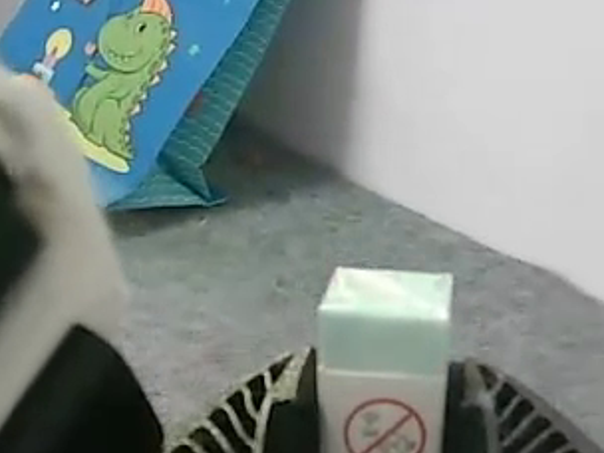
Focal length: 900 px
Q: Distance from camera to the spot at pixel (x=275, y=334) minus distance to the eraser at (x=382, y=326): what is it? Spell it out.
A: thirty-four centimetres
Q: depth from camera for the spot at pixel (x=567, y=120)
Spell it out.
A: fifty centimetres
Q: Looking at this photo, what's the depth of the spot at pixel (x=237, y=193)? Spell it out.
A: fifty-nine centimetres
